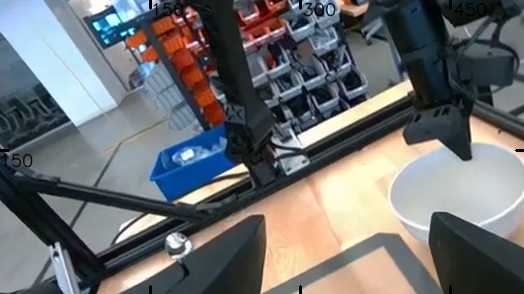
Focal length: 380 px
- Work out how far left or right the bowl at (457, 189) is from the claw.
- Roughly 170 millimeters right.
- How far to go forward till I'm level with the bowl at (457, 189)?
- 333 millimeters.
